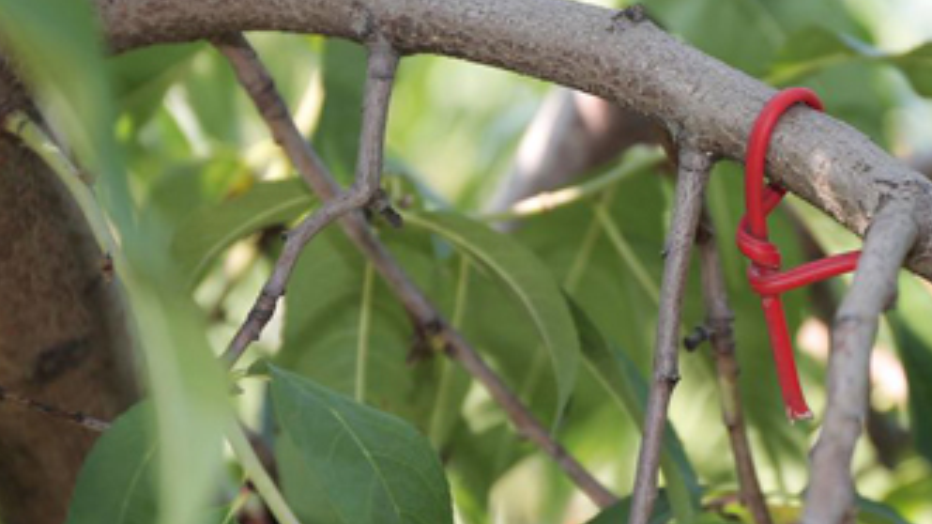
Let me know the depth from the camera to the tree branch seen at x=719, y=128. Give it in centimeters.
Roughly 46 centimeters.
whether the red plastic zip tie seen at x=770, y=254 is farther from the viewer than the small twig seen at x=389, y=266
No.
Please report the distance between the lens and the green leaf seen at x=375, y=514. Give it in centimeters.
That's 47 centimeters.
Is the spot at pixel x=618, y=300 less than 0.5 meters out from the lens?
No.
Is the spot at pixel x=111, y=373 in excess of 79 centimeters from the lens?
No.
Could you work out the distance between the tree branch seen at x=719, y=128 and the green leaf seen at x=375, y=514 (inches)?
Close to 4 inches.
